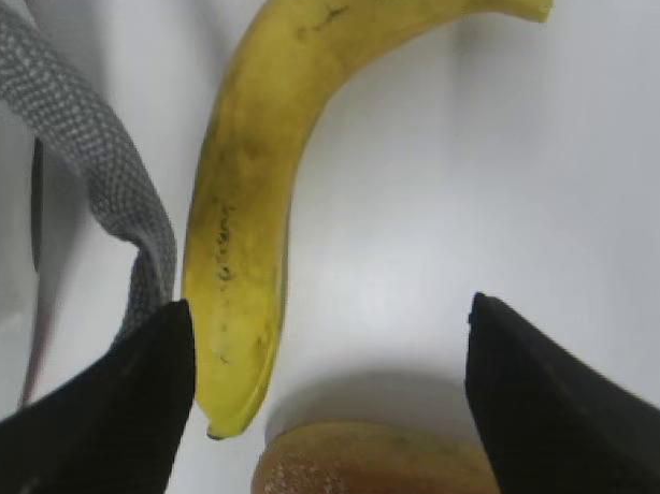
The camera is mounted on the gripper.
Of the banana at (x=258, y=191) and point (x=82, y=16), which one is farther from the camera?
point (x=82, y=16)

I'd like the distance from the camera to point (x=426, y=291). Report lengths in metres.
0.206 m

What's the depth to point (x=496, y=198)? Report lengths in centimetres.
19.6 cm

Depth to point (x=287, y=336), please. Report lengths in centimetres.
21.9 cm

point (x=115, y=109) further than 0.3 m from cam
nope

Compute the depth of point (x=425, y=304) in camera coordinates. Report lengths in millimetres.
207 mm

